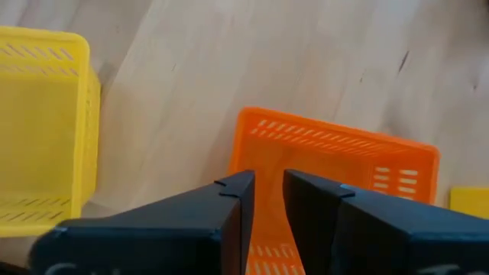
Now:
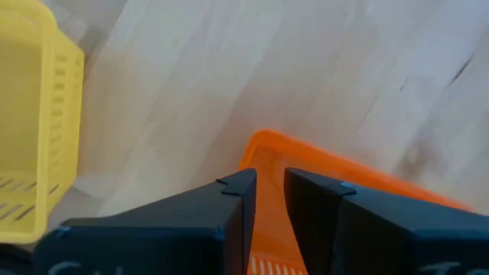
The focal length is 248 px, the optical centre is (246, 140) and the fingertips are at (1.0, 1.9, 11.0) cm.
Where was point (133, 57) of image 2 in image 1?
[139, 84]
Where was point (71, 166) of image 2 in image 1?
[92, 179]
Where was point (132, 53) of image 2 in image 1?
[138, 81]
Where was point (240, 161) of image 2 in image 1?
[232, 151]
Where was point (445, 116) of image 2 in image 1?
[403, 96]
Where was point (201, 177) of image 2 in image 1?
[202, 182]
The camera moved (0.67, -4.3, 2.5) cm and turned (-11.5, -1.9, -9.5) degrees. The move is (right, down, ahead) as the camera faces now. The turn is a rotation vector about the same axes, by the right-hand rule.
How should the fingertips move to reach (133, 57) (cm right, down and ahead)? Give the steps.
Match in image 1: (139, 84)
Lens distortion: small
Without the rotation = (139, 84) rotated by (11.5, 1.9, 9.5) degrees = (156, 12)
Shift in y = 12 - 57 = -45 px
Pixels from centre = 12 - 140 = -128 px
Depth = (focal length * move down - pixels from centre * move ahead) / shift = (248 * (-4.3) - (-128) * 2.5) / (-45) = (-1066.4 - (-320)) / (-45) = -746.4 / (-45) = 16.6 cm
Right of the camera = (x - centre x) * depth / focal length = (133 - 246) * 16.6 / 248 = -7.6 cm
Down from the camera = (y - centre y) * depth / focal length = (57 - 140) * 16.6 / 248 = -5.6 cm
Offset = (right, down, depth) - fingertips = (-7.6, -5.6, 16.6) - (1.0, 1.9, 11.0) = (-8.6, -7.5, 5.6) cm
Is that point where the fingertips would close? no
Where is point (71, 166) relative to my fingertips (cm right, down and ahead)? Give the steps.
Match in image 1: (92, 179)
Lens distortion: small
Without the rotation = (92, 179) rotated by (11.5, 1.9, 9.5) degrees = (103, 104)
Shift in y = 104 - 166 = -62 px
Pixels from centre = 104 - 140 = -36 px
Depth = (focal length * move down - pixels from centre * move ahead) / shift = (248 * (-4.3) - (-36) * 2.5) / (-62) = (-1066.4 - (-90)) / (-62) = -976.4 / (-62) = 15.7 cm
Right of the camera: about -11.2 cm
Down from the camera: about 1.7 cm
Offset = (right, down, depth) - fingertips = (-11.2, 1.7, 15.7) - (1.0, 1.9, 11.0) = (-12.2, -0.2, 4.7) cm
Is that point where the fingertips would close? no
